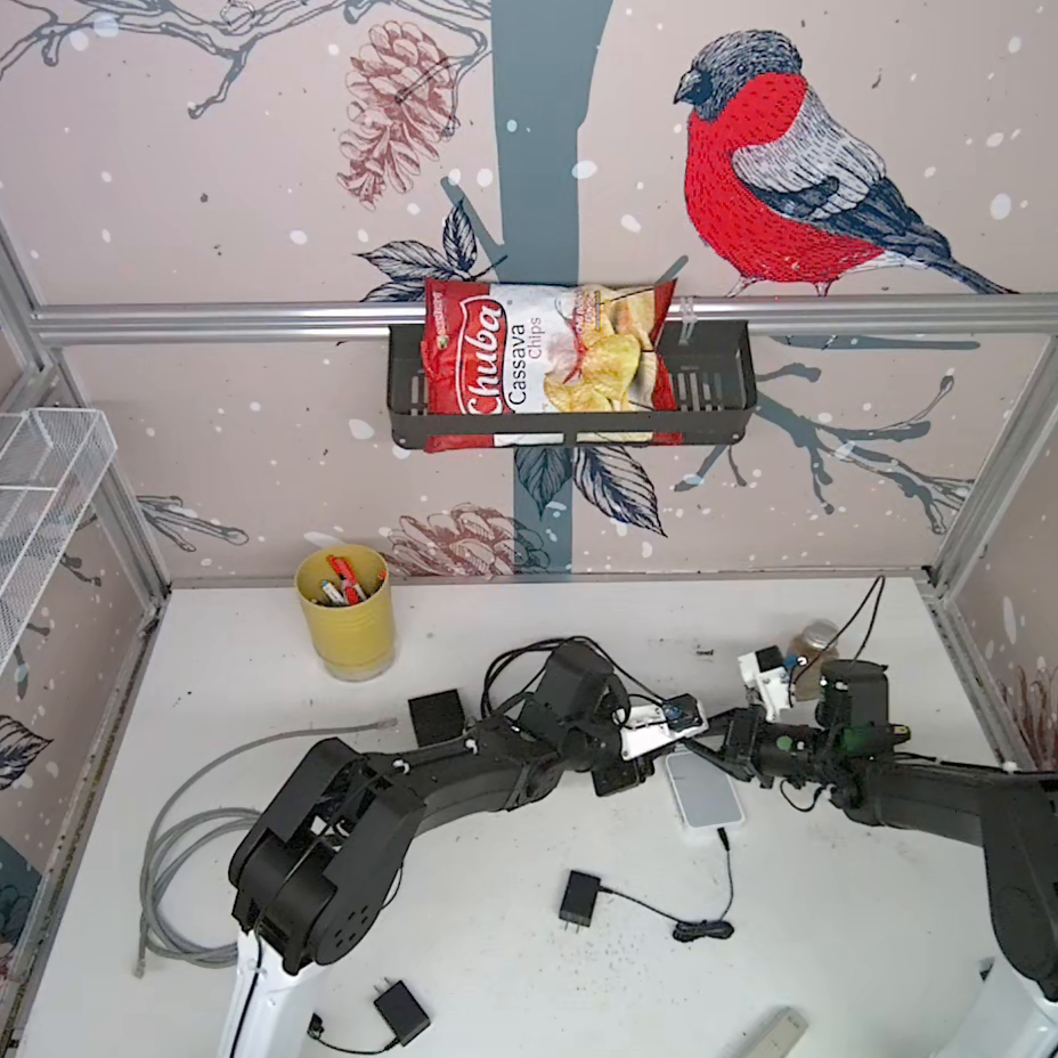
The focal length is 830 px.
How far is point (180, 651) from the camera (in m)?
1.163
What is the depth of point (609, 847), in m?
0.963
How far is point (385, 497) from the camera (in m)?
1.178
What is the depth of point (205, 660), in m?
1.144
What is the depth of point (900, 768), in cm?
70.0
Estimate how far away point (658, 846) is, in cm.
96.0
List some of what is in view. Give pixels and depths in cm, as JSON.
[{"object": "yellow pen cup", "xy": [349, 608], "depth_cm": 100.4}, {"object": "beige power strip", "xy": [778, 1038], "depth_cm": 79.0}, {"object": "red cassava chips bag", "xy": [487, 347], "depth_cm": 88.7}]
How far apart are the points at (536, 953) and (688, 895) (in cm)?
18.2
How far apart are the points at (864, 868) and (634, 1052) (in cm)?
34.0
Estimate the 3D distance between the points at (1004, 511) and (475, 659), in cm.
75.7
